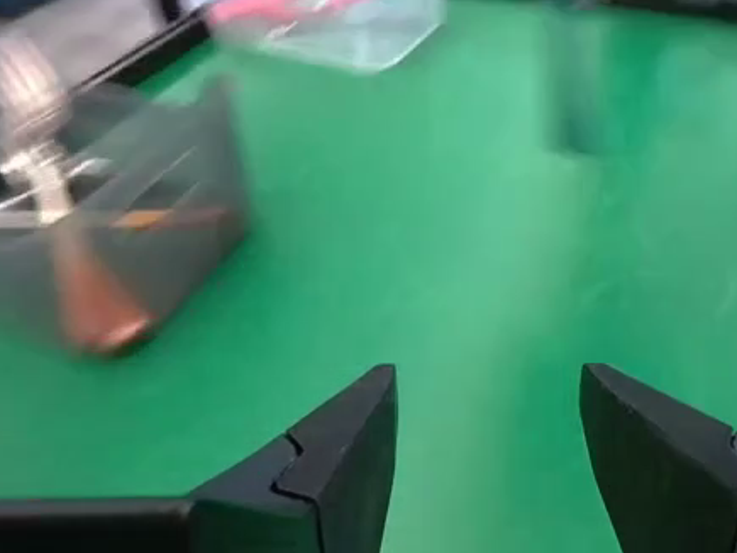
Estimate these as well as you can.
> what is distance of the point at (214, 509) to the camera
3.8cm
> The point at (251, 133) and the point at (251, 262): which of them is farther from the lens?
The point at (251, 133)
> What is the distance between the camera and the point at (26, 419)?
25.9cm
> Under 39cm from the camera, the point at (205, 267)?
Yep
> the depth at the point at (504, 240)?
30.2cm
